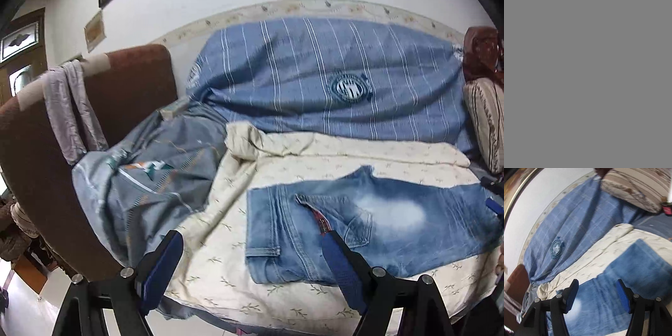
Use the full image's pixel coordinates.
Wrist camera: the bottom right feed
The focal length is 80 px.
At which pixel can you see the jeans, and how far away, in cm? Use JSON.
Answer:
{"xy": [640, 271], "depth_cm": 14.5}

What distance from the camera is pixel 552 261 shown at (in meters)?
0.532

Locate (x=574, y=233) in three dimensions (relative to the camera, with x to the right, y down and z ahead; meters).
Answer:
(-0.084, -0.111, 0.472)

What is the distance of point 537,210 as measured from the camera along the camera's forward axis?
68.2cm

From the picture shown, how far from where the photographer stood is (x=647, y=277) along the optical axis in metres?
0.127

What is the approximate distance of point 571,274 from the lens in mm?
427

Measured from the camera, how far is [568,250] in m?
0.495

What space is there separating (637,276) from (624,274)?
0.112 ft

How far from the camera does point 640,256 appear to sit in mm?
162

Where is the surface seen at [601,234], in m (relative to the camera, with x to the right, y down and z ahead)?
(0.074, -0.098, 0.426)

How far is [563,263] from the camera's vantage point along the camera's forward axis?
1.739ft

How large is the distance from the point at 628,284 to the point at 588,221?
1.319 feet

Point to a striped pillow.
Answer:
[631, 187]

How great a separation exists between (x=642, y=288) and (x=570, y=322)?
0.251m

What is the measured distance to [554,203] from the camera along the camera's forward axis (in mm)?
672

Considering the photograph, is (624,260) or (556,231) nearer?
(624,260)

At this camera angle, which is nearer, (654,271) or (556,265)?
(654,271)

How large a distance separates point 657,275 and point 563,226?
21.57 inches

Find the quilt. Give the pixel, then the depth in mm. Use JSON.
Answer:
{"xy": [621, 238], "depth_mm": 303}

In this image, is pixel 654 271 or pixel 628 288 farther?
pixel 654 271
